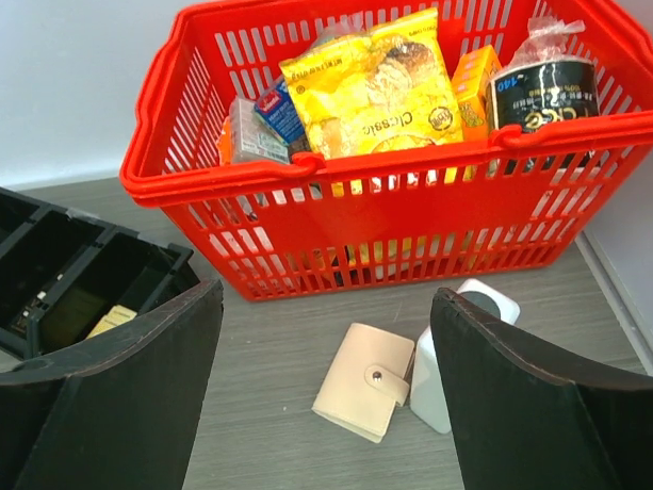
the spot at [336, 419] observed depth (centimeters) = 40.8
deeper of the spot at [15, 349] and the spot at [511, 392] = spot at [15, 349]
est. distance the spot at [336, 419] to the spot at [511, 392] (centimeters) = 35.5
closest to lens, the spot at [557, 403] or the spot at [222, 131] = spot at [557, 403]
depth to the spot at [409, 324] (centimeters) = 47.3
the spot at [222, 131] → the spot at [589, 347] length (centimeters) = 48.5
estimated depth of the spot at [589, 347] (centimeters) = 43.2
